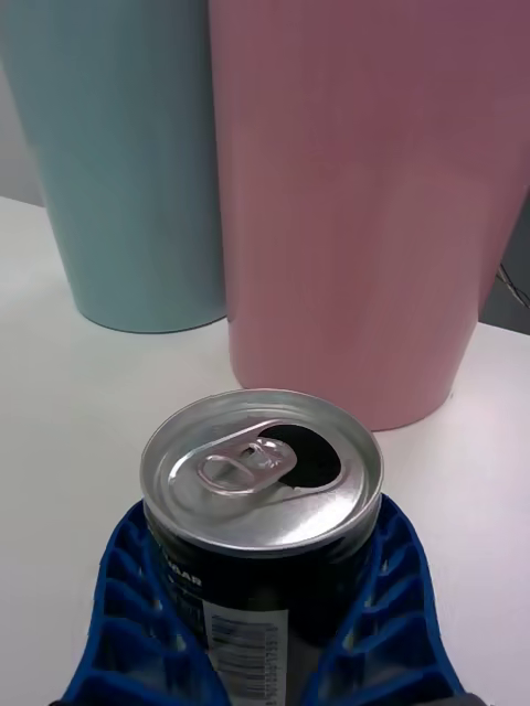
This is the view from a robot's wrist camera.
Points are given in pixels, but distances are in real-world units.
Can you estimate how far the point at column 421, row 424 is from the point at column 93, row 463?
They're about 0.181 metres apart.
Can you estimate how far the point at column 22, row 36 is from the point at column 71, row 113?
They're about 0.037 metres apart.
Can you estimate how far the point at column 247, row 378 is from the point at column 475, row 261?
They're about 0.136 metres apart.
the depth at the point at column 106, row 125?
Roughly 0.229 metres from the viewpoint.
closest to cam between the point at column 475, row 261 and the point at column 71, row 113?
Closer: the point at column 475, row 261
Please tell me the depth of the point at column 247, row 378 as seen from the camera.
0.259 metres.
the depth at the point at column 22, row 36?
Estimated at 0.211 metres.
